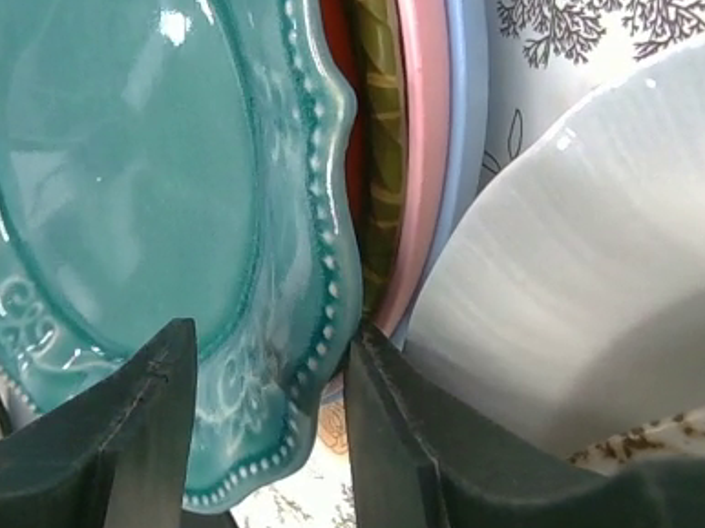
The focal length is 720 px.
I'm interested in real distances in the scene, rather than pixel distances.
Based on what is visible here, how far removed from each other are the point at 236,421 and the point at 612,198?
99 mm

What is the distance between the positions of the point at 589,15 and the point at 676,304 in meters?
0.070

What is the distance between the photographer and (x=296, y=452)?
0.148 meters

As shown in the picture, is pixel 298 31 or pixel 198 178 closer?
pixel 298 31

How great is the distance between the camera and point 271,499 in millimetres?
301

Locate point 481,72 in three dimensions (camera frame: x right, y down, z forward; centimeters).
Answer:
(2.4, -3.6, 13.6)

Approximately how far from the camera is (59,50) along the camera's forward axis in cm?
20.7

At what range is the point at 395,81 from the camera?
128mm

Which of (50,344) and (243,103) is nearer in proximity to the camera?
(243,103)

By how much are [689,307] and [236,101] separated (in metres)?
0.104

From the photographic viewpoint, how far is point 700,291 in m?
0.100

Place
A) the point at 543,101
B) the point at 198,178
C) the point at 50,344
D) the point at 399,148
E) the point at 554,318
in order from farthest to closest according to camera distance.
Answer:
the point at 50,344 > the point at 198,178 > the point at 543,101 > the point at 399,148 > the point at 554,318

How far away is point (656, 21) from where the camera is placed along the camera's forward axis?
0.135 m

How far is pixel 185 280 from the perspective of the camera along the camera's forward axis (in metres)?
0.201

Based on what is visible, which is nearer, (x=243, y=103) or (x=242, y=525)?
(x=243, y=103)

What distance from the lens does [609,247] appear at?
0.337ft

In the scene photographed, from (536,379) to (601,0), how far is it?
76 millimetres

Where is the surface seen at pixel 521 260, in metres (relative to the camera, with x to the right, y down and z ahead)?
(0.025, -0.001, 0.111)

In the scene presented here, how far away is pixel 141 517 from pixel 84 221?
0.540 ft

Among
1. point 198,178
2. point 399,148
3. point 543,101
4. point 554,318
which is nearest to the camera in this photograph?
point 554,318

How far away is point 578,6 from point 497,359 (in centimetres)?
7.5

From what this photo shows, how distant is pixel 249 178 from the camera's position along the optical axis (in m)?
0.166

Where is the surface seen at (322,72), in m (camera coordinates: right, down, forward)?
(-0.005, -0.032, 0.118)
